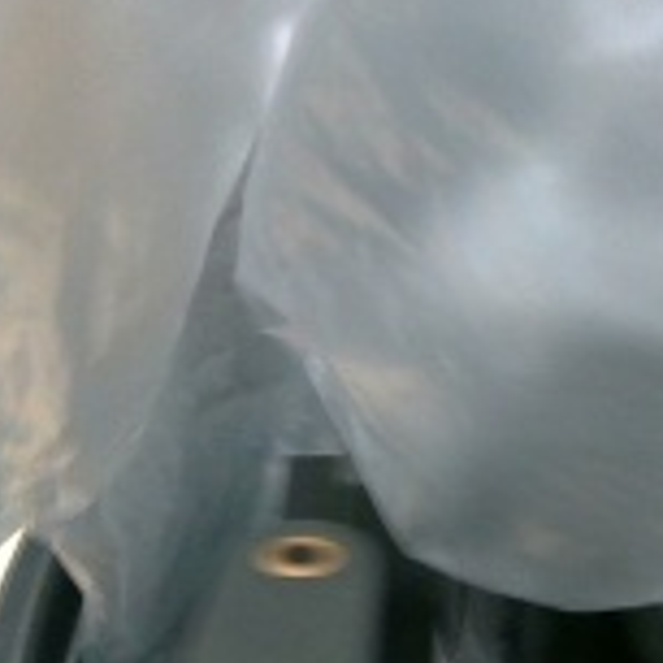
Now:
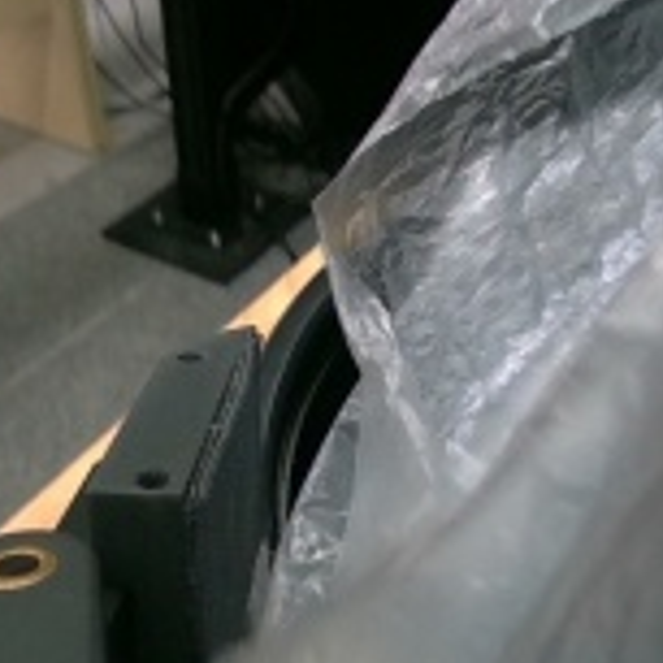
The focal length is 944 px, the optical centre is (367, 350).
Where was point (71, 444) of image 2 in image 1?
hidden
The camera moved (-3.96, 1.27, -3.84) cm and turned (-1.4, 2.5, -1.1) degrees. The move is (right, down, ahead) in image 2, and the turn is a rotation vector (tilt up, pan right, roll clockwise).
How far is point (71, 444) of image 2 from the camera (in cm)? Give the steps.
Same point in image 1: hidden, so can't triangulate
Depth by eye ≈ 142.8 cm
